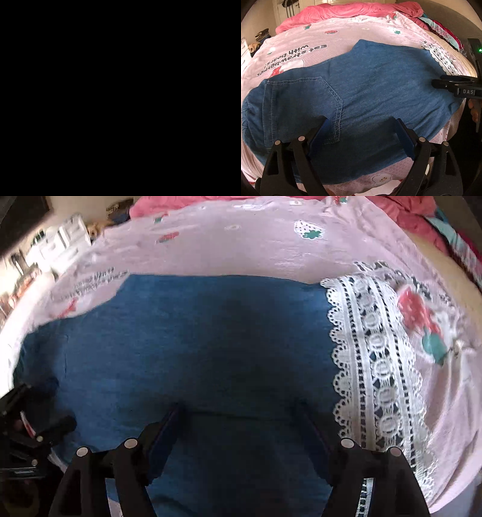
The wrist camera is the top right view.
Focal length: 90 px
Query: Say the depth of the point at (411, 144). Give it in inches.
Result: about 2.6 inches
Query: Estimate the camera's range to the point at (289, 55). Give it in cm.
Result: about 20.2 centimetres
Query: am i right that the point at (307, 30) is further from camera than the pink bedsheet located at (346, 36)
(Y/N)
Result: Y
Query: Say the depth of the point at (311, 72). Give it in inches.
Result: about 5.2 inches
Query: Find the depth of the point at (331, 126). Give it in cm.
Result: about 10.4 centimetres
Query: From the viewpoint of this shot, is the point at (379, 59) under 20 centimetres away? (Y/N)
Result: Y
